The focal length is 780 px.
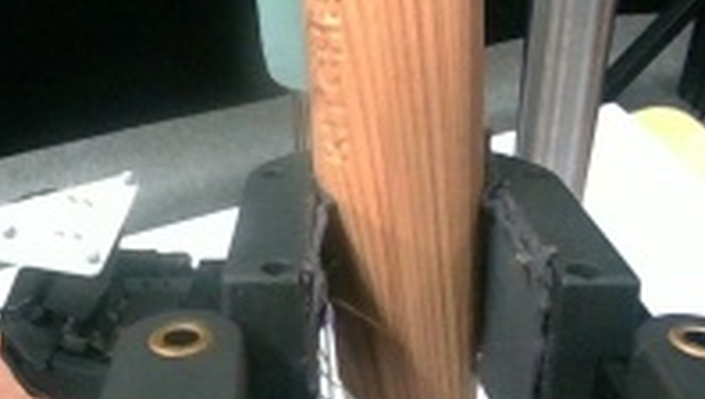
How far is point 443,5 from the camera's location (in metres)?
0.090

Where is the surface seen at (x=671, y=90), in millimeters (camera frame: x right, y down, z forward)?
(680, -234, 1681)

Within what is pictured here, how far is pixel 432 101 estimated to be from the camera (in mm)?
93

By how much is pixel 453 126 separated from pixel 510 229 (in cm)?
1.4

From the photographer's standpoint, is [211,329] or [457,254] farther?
[457,254]

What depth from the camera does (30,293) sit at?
0.330 m

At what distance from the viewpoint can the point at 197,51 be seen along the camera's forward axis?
4.192 feet

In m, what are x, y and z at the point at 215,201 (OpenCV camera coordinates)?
(-0.270, 0.003, 1.512)

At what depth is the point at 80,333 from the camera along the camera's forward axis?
339 mm

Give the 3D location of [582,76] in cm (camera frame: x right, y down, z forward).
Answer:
(5.0, -2.7, 17.1)

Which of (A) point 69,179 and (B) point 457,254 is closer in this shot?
(B) point 457,254

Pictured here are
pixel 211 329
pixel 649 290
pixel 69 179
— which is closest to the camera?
pixel 211 329

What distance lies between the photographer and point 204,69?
1.302 metres

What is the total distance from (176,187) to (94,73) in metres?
0.355

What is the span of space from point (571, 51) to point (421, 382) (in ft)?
0.310

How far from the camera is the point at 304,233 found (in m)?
0.085

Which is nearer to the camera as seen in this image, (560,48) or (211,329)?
(211,329)

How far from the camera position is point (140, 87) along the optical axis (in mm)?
1292

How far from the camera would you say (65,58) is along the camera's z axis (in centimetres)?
121.6

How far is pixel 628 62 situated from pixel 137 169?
1.002 meters

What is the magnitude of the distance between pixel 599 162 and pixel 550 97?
0.417 m

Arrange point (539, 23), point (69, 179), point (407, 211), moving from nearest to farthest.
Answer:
point (407, 211) → point (539, 23) → point (69, 179)

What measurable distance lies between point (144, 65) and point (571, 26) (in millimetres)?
1184
